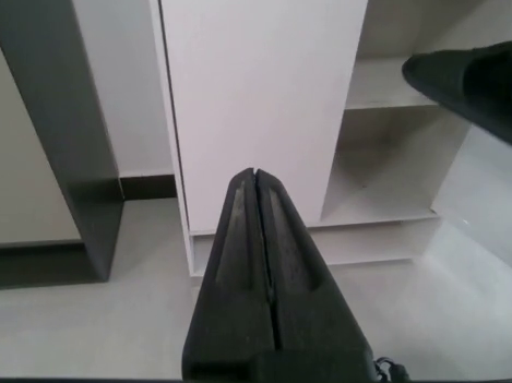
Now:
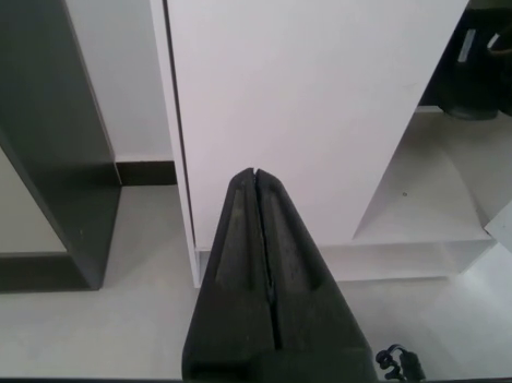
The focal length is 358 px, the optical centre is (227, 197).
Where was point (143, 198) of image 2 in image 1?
[144, 209]
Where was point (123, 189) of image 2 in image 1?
[126, 203]
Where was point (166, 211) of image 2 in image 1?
[164, 219]
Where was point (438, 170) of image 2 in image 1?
[391, 167]
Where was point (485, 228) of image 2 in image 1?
[431, 208]
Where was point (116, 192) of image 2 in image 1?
[119, 206]
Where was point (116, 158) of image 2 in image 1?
[120, 174]
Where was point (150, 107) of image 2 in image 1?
[150, 127]
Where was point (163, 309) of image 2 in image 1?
[163, 296]
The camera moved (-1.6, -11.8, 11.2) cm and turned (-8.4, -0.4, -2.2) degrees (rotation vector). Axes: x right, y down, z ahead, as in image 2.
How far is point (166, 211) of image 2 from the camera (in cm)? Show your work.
In image 1: (164, 219)
Lens distortion: small
Without the rotation = (164, 219) rotated by (8.4, 0.4, 2.2) degrees = (167, 164)
Parallax in y = 164 − 211 = -47 px
Pixels from centre = 164 − 197 = -33 px
Depth = (focal length × move down − pixels from centre × move ahead) ÷ parallax = (358 × (-11.8) − (-33) × 11.2) ÷ (-47) = (-4224.4 − (-369.6)) ÷ (-47) = -3854.8 ÷ (-47) = 82.0 cm
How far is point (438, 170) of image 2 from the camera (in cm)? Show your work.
In image 1: (391, 167)
Lens distortion: small
Without the rotation = (391, 167) rotated by (8.4, 0.4, 2.2) degrees = (400, 120)
Parallax in y = 120 − 170 = -50 px
Pixels from centre = 120 − 197 = -77 px
Depth = (focal length × move down − pixels from centre × move ahead) ÷ parallax = (358 × (-11.8) − (-77) × 11.2) ÷ (-50) = (-4224.4 − (-862.4)) ÷ (-50) = -3362 ÷ (-50) = 67.2 cm
